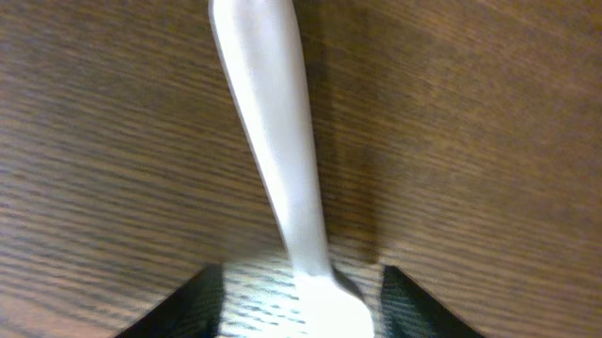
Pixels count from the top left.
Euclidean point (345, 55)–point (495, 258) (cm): 9.3
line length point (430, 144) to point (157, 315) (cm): 9.3
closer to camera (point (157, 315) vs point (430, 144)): point (157, 315)
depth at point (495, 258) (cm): 11.4
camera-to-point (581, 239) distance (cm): 11.9
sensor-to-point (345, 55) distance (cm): 9.5
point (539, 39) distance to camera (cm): 10.4
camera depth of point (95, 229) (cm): 9.0
